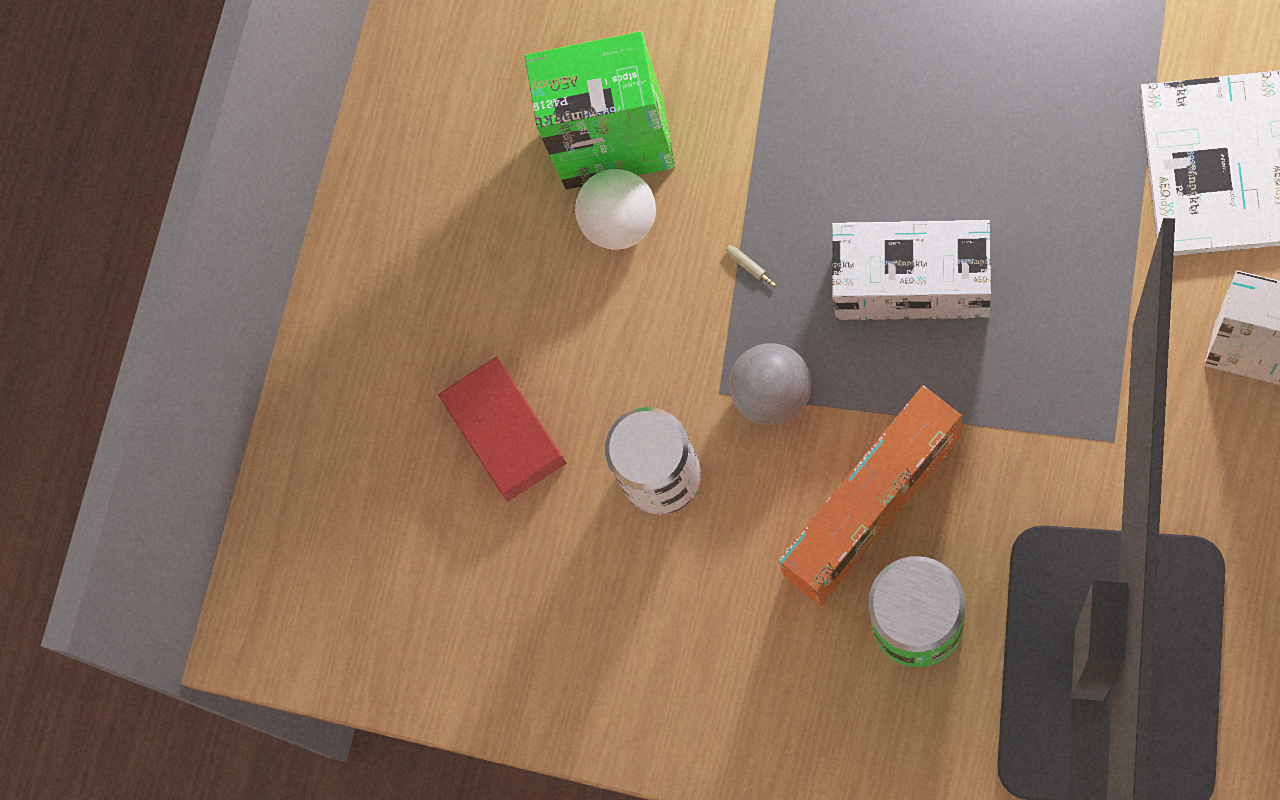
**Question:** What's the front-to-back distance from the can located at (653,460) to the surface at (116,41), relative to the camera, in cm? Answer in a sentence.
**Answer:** It's 97 centimetres farther away.

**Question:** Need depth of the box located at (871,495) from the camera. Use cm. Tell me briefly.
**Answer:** 219 centimetres.

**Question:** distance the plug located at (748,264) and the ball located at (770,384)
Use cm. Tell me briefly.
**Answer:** Approximately 13 centimetres.

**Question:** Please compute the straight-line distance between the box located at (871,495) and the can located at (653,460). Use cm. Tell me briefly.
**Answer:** Around 17 centimetres, point to point.

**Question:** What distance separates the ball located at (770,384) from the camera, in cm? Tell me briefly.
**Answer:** Looks like 223 centimetres.

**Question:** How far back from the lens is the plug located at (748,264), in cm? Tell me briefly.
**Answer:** Approximately 232 centimetres.

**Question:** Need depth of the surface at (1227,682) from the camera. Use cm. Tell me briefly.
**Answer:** 221 centimetres or so.

